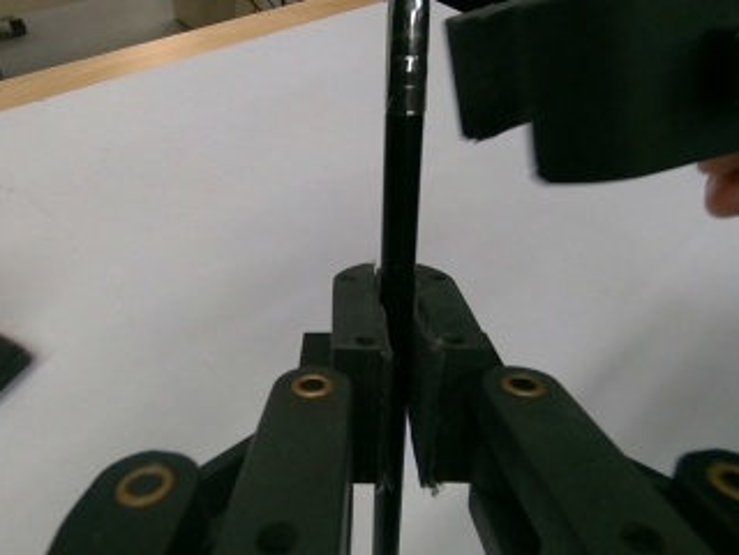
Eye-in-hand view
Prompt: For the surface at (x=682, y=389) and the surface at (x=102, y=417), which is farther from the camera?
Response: Farther: the surface at (x=682, y=389)

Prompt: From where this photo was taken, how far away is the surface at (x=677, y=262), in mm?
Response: About 292 millimeters from the camera.

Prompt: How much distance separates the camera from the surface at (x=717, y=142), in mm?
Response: I'd estimate 65 millimeters.

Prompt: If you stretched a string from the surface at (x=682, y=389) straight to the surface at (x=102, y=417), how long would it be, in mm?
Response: Approximately 256 millimeters.

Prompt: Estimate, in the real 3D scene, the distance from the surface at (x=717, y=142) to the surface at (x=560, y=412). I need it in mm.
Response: Roughly 39 millimeters.

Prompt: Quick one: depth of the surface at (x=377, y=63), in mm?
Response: The surface at (x=377, y=63) sits about 433 millimeters away.

